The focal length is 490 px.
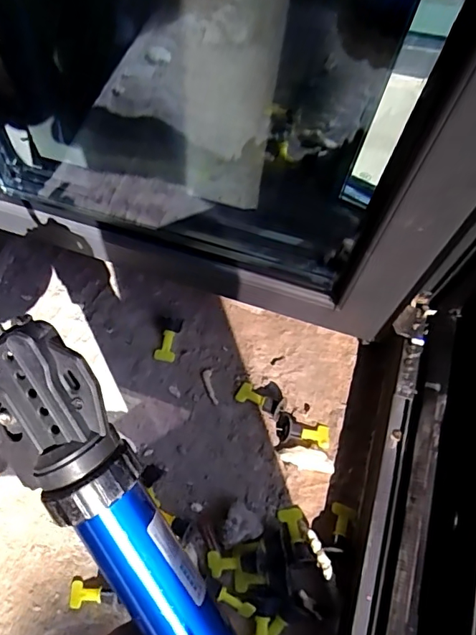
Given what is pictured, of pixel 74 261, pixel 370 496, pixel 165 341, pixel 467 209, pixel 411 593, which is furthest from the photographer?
pixel 74 261

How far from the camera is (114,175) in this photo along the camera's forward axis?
78.5cm

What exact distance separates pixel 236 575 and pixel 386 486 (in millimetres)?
190

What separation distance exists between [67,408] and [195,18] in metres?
0.91

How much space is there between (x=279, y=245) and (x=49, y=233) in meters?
0.29

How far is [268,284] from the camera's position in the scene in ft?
1.83

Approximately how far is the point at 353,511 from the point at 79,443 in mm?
400

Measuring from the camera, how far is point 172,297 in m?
0.70

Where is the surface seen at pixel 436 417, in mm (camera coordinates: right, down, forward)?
(211, 110, 572)

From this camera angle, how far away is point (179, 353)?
0.66 metres

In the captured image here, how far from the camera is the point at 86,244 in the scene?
590 millimetres

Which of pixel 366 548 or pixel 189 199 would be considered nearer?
pixel 366 548

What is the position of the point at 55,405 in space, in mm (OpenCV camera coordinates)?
(-110, 53, 281)

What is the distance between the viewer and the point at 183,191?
766 millimetres

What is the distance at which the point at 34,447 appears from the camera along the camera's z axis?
0.29 metres

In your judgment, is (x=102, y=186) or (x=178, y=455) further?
(x=102, y=186)

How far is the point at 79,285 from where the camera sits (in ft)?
2.28

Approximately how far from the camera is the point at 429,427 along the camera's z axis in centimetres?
56.7

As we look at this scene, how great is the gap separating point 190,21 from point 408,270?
0.76m

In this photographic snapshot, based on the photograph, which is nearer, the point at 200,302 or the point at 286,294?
the point at 286,294

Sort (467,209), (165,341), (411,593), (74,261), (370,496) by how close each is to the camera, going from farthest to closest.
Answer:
1. (74,261)
2. (165,341)
3. (370,496)
4. (411,593)
5. (467,209)

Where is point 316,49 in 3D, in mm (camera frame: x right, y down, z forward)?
(134, -490, 960)

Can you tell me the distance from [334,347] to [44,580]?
1.492ft
